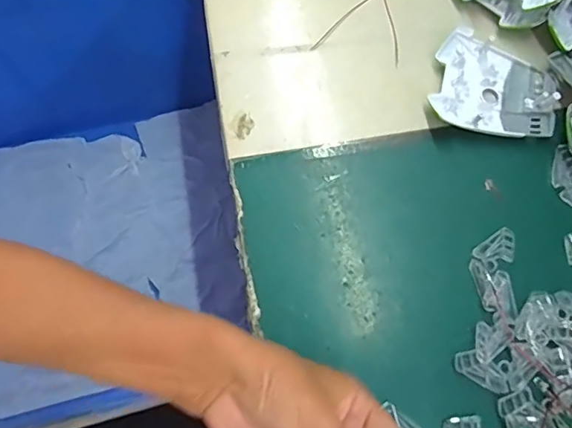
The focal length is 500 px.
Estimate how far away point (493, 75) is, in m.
0.440
